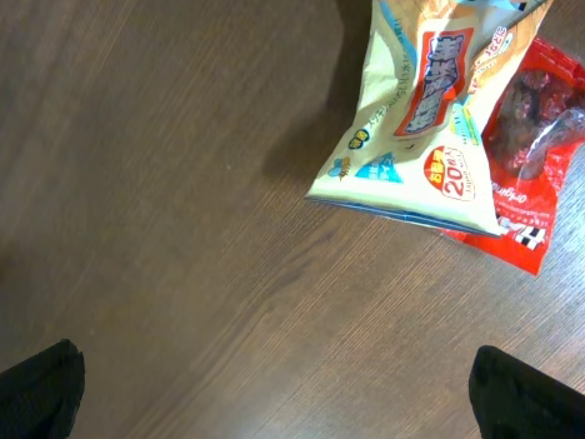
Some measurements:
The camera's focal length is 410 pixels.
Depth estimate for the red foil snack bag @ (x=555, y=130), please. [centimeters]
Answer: 29.5cm
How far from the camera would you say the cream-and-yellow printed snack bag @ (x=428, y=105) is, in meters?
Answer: 0.289m
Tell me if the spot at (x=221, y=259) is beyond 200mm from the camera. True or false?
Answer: true
